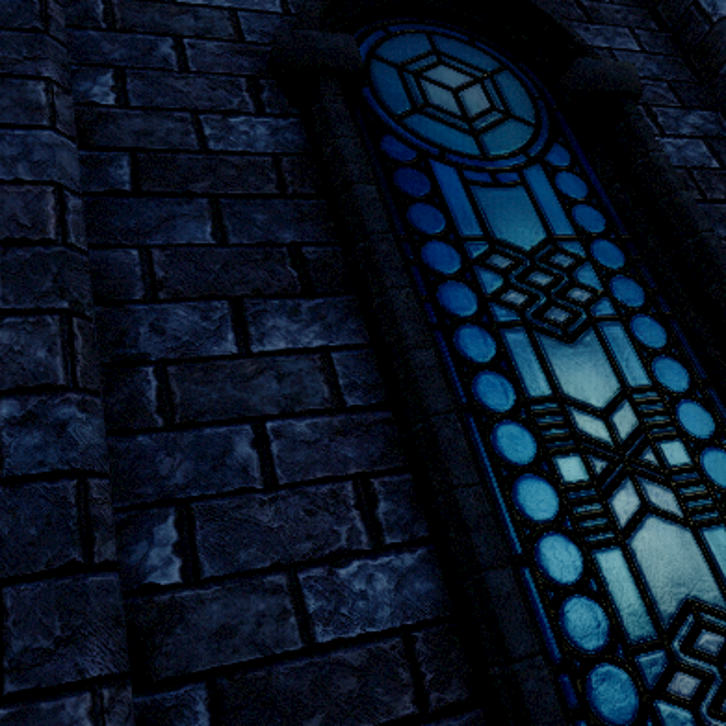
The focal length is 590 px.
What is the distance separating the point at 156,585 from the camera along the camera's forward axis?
119 cm

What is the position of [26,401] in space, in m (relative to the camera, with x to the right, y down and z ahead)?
(-0.66, 0.08, 1.10)

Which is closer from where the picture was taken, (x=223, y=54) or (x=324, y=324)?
(x=324, y=324)

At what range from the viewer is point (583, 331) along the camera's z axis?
2054mm

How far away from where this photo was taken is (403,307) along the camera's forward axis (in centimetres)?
167

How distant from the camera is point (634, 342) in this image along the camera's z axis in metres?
2.10

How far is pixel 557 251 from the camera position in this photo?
87.6 inches

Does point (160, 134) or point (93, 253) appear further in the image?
point (160, 134)

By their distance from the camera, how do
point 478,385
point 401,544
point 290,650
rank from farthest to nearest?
point 478,385 > point 401,544 > point 290,650

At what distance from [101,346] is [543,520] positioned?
124cm

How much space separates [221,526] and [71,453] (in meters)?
0.38

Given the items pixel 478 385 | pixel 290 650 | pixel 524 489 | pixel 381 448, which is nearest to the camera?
pixel 290 650

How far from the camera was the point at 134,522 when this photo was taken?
1.24m

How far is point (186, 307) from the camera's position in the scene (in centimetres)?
159

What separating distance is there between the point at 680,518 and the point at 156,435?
1479 millimetres

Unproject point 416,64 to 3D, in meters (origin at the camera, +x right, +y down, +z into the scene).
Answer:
(0.20, -1.18, 2.58)

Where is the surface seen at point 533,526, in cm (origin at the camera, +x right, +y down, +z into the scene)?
(45, 44, 160)

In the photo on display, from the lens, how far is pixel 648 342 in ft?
6.96

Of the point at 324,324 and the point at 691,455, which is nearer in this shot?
the point at 324,324

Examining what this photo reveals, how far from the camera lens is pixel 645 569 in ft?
5.37

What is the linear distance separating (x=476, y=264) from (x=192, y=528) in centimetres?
129

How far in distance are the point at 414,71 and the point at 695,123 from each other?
4.33ft

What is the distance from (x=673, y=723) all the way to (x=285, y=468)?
1119mm
